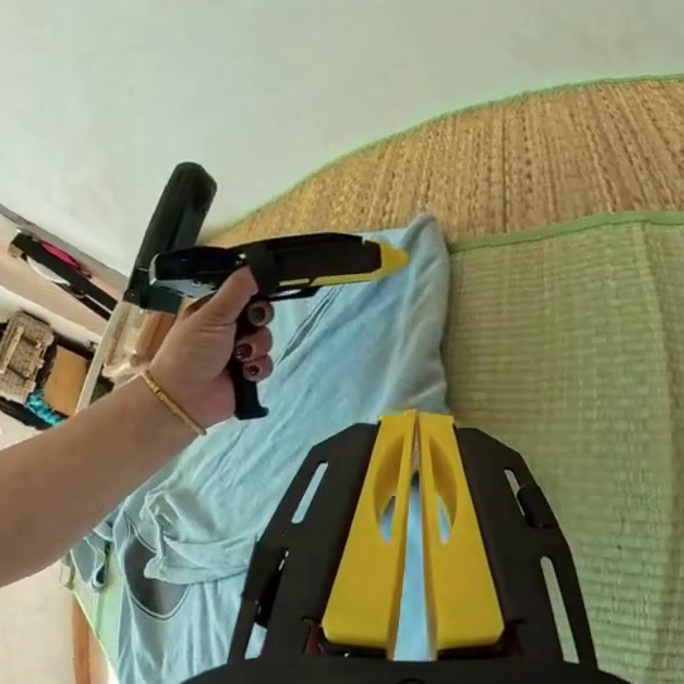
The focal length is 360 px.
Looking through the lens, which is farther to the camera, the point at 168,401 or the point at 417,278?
the point at 417,278

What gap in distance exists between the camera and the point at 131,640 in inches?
14.91

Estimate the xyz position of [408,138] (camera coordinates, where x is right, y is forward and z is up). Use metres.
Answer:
(0.078, 0.462, 0.288)

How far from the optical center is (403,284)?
31.9 centimetres

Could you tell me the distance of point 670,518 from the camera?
0.114 meters

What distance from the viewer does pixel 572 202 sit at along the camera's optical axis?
0.827 ft

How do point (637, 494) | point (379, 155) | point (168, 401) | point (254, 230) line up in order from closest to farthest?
point (637, 494) < point (168, 401) < point (379, 155) < point (254, 230)

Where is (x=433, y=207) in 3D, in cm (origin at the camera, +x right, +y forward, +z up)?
(8.9, 35.8, 14.3)

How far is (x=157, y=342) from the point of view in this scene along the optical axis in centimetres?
74.5

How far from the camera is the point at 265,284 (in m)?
0.206

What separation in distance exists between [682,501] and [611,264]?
16.6cm

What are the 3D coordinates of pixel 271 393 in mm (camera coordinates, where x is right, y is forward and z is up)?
(-76, 382, -52)

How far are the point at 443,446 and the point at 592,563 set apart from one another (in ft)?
0.452

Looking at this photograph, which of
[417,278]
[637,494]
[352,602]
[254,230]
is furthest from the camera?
[254,230]

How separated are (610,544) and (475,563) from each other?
146 millimetres

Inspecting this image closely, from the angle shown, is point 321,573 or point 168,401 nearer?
point 321,573

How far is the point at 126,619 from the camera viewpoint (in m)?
0.407

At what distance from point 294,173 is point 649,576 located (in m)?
0.707

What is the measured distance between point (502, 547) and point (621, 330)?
7.57 inches

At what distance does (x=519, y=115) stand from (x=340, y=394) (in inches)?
14.82

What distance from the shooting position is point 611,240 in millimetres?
211

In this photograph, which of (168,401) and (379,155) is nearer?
(168,401)

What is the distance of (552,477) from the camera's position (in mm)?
171
